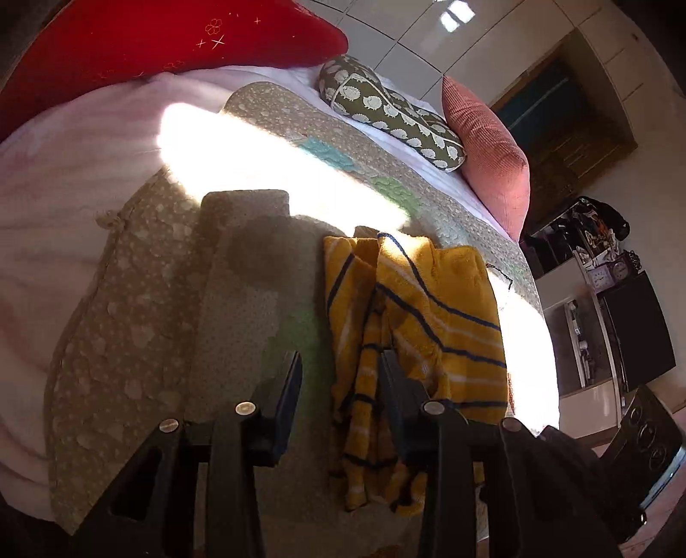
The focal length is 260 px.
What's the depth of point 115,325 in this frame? About 0.127 m.
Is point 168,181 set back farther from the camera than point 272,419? Yes.
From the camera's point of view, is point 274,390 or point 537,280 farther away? Point 537,280.
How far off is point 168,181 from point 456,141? About 0.642 m.
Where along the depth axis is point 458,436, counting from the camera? About 0.063 m.
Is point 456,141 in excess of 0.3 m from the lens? Yes.
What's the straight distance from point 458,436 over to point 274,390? About 0.064 m.
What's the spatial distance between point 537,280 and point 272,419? About 2.066 m.
